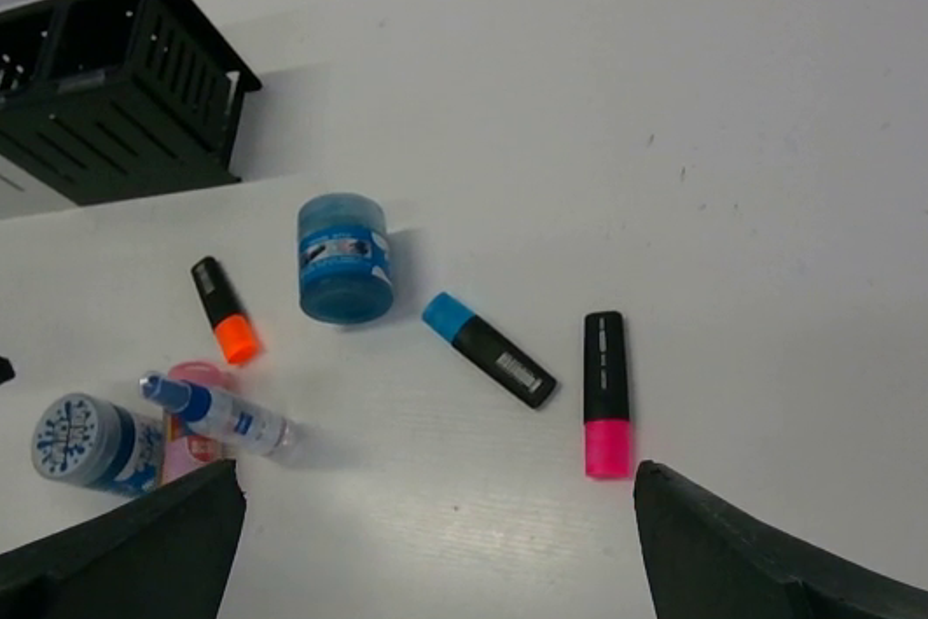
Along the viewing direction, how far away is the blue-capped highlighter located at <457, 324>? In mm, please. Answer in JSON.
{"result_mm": 459}
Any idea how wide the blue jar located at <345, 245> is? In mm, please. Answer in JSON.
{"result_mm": 59}
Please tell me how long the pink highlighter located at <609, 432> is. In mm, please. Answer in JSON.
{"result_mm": 103}
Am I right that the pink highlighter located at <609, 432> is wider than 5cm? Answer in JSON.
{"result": false}
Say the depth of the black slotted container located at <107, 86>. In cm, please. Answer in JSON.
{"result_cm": 48.6}
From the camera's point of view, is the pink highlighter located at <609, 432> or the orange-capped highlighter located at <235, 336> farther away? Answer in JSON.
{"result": "orange-capped highlighter"}
